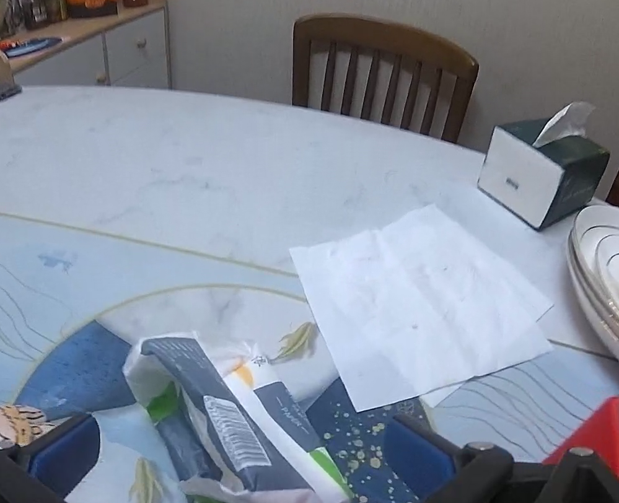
which is nearer, the flat white tissue at [419, 304] or the wooden chair at [381, 69]
The flat white tissue is nearer.

How far away from the viewer does the green tissue box at [543, 174] sit?
Around 15.6 in.

Which object has the greater depth, the crumpled tissue packet at [239, 437] or the spot at [549, 10]?
That would be the spot at [549, 10].

Need the closer of the spot at [248, 104] and the spot at [282, 59] to the camera.
Going with the spot at [248, 104].

Distance, the wooden chair at [381, 69] to the flat white tissue at [419, 304]?
About 36.9 in.

How far is the crumpled tissue packet at [239, 437] to the green tissue box at [543, 174]?
~14.7 in

What depth does the camera see the spot at [284, 78] at?
The spot at [284, 78] sits about 46.8 in away.

How far apart, point to point, are the spot at [212, 203] and the spot at [282, 59]?
About 35.4 in apart.

